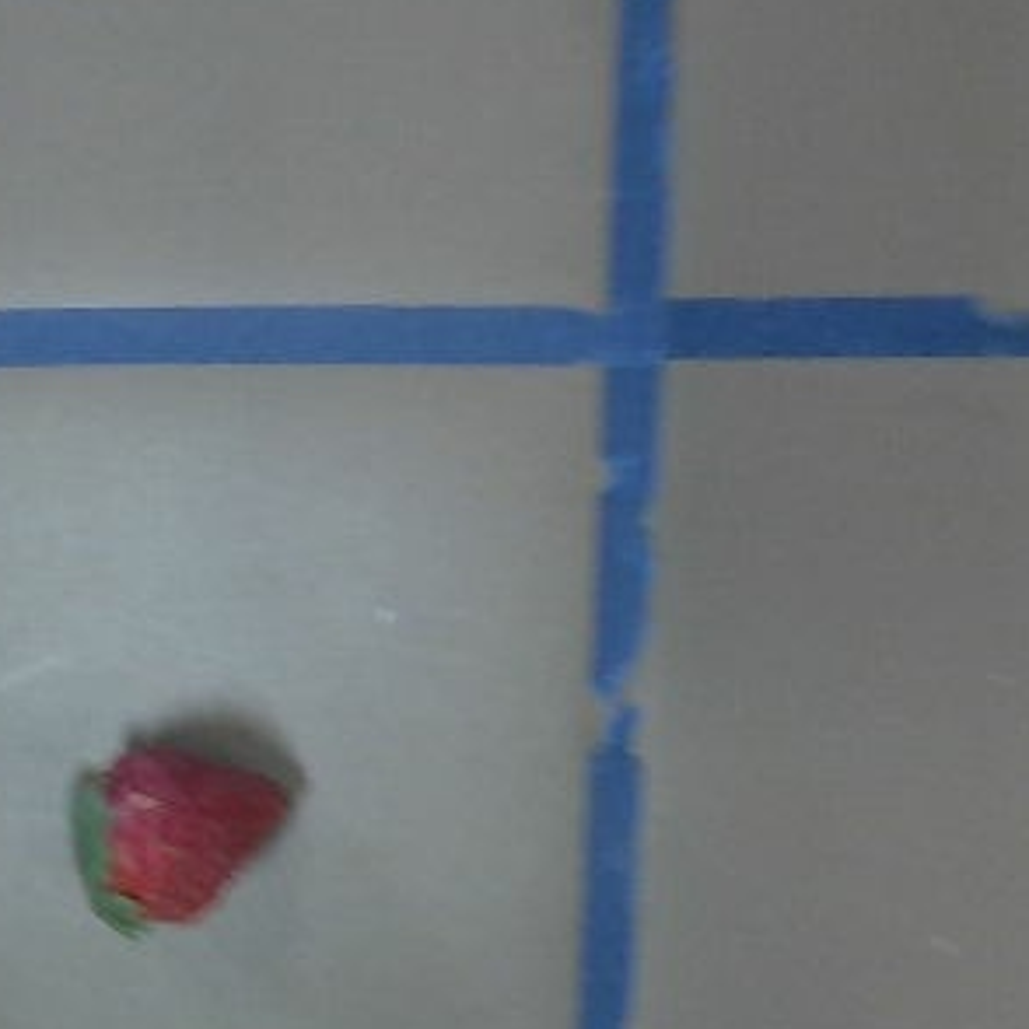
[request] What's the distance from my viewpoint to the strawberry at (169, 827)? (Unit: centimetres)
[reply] 27.8 centimetres or so.
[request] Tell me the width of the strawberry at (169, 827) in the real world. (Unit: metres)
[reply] 0.033 metres wide.
